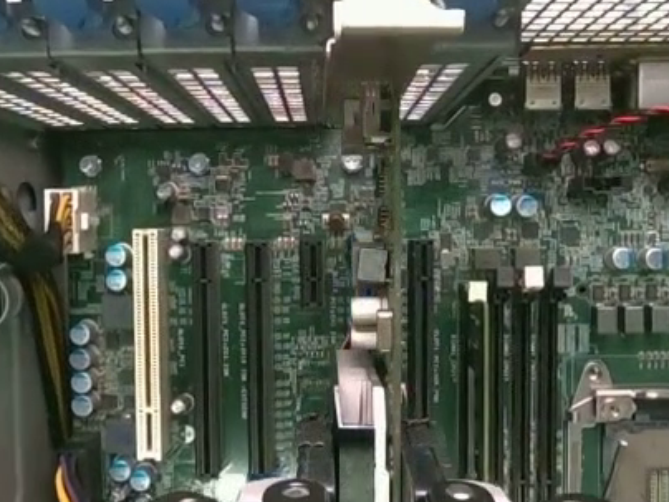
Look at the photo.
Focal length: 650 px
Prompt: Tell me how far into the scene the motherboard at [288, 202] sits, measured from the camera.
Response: 24.9 cm

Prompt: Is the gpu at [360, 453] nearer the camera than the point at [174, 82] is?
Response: yep

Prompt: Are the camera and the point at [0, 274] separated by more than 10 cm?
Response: yep

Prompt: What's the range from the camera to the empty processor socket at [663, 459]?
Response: 25.1 cm

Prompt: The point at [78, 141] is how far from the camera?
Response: 24.6 cm

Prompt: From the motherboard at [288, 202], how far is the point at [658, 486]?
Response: 17.9 cm

